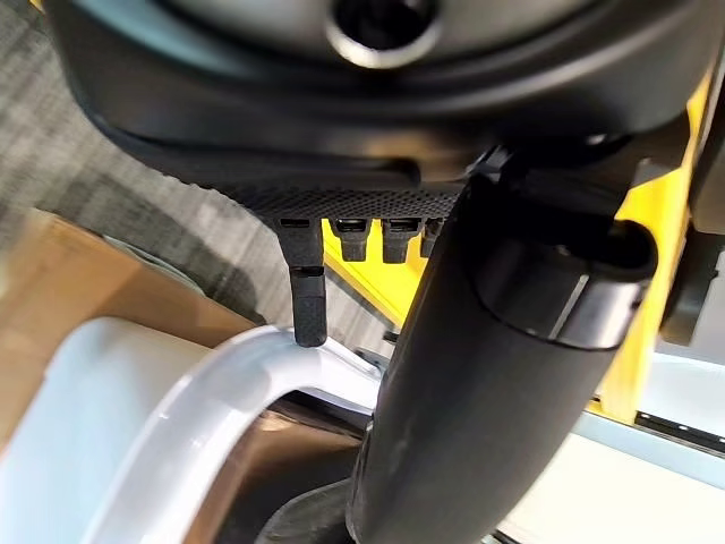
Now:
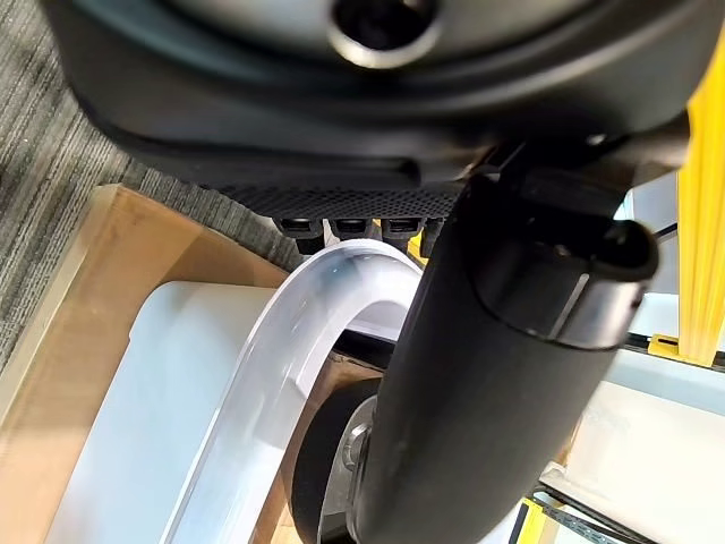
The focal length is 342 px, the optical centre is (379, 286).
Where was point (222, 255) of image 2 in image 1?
[161, 291]
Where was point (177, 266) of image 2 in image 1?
[109, 302]
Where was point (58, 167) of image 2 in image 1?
out of view
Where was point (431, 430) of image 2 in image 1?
on the gripper
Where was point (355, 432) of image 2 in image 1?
hidden
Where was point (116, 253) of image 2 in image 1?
[41, 285]
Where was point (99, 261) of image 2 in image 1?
[21, 293]
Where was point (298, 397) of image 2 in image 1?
[200, 476]
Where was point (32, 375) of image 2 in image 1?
out of view
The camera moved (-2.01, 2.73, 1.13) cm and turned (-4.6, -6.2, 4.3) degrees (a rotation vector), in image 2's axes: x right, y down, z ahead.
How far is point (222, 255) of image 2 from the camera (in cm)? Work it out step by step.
Same point in image 1: (161, 291)
Lens distortion: small
With the camera's turn undone = (161, 291) rotated by (4.6, 6.2, -4.3) degrees = (210, 278)
Parallax in y = 278 − 255 = 23 px
Pixels from centre = 278 − 286 = -8 px
Depth = (focal length × move down − pixels from centre × move ahead) / parallax = (342 × 2.73 − (-8) × 1.13) / 23 = (933.66 − (-9.04)) / 23 = 942.7 / 23 = 41.0 cm
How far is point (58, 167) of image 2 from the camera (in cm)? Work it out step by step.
Same point in image 1: out of view, so can't triangulate
Depth ≈ 43.7 cm
